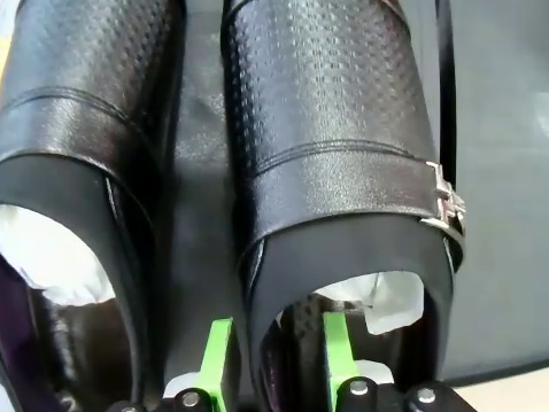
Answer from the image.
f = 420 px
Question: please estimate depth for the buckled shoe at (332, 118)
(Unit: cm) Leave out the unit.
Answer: 13.1

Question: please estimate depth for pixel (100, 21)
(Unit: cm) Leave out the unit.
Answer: 13.8

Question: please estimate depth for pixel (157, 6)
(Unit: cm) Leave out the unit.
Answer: 15.4

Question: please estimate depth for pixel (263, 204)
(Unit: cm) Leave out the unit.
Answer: 12.7

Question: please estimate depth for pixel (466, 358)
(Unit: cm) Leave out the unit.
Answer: 22.4

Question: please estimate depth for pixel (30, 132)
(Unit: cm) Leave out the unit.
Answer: 11.4

